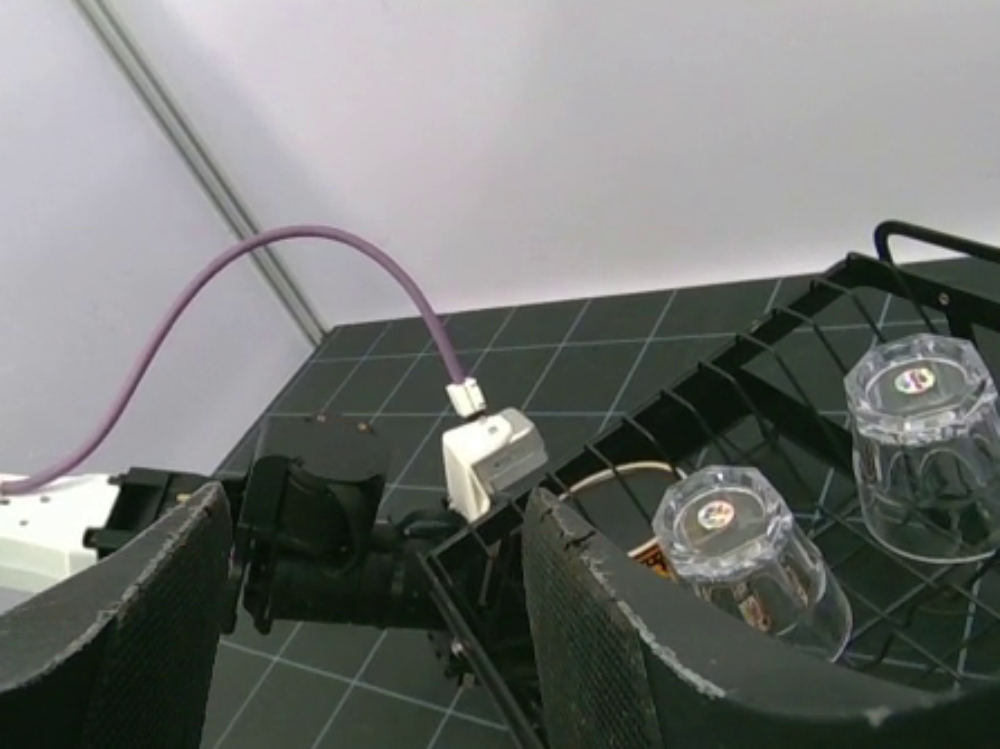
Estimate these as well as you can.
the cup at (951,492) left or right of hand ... Right
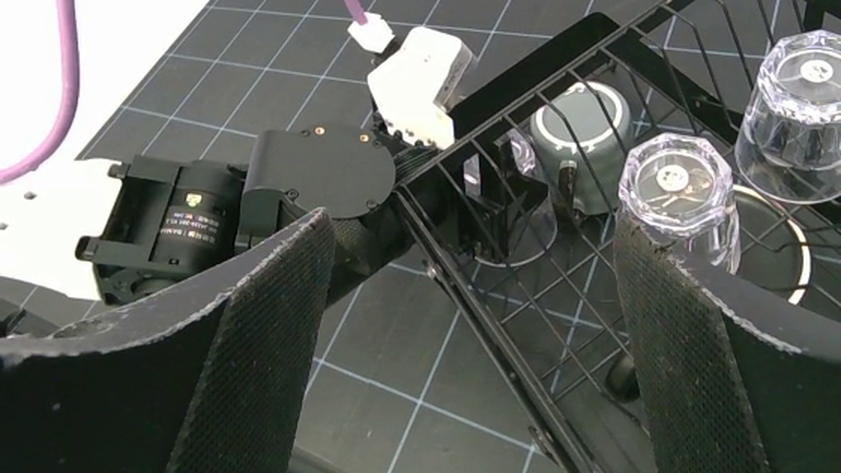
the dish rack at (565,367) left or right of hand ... Right
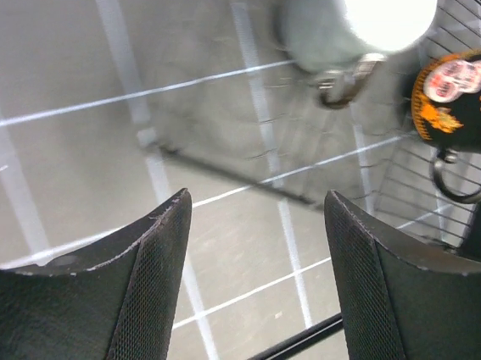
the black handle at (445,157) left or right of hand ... Right
